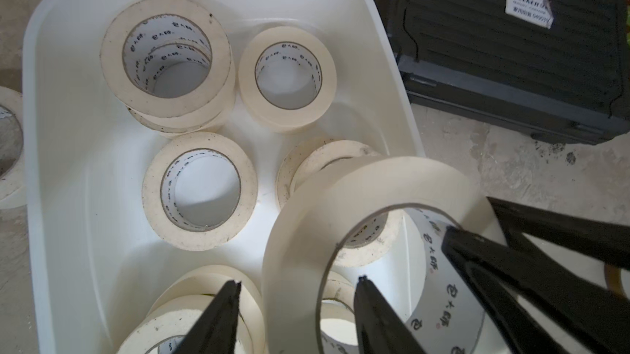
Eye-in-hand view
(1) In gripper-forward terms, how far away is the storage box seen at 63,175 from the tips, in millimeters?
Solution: 117 mm.
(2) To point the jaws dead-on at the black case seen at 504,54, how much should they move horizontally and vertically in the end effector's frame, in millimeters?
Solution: 244 mm right; 56 mm up.
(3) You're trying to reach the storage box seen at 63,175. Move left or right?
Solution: Left.
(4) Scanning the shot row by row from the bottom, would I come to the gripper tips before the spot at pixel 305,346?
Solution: No.
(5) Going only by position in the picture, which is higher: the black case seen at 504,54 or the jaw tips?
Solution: The black case seen at 504,54.
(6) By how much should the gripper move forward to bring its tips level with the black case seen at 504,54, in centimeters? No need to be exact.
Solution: 25 cm.
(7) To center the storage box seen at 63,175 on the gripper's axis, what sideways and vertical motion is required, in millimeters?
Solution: 201 mm left; 20 mm down.
